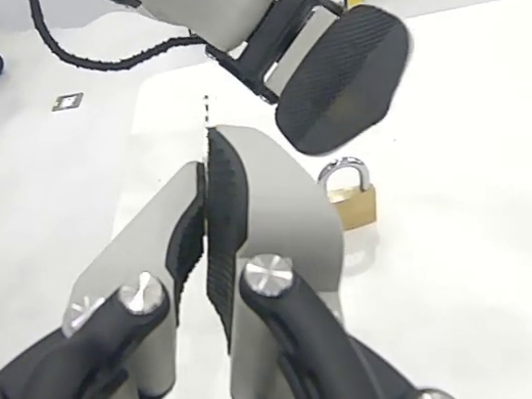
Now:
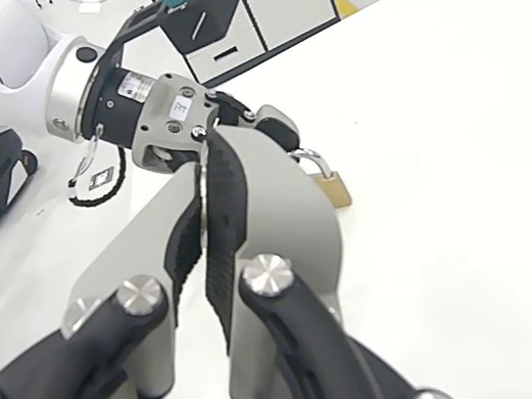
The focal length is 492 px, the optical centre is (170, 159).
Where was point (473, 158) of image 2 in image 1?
[518, 211]
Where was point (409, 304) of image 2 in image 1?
[434, 352]
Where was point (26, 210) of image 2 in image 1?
out of view
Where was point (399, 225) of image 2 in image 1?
[431, 262]
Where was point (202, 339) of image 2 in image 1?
[195, 328]
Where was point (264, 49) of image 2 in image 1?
hidden
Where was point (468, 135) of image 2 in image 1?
[515, 185]
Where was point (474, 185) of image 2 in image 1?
[516, 242]
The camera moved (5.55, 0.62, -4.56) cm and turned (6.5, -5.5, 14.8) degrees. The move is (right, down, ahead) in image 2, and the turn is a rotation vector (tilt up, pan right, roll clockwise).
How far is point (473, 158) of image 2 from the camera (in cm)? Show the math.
Match in image 1: (518, 211)
Lens distortion: too large to triangulate
Estimated depth ≈ 33.9 cm
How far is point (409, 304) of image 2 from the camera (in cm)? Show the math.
Match in image 1: (434, 352)
Lens distortion: too large to triangulate
Estimated depth ≈ 28.1 cm
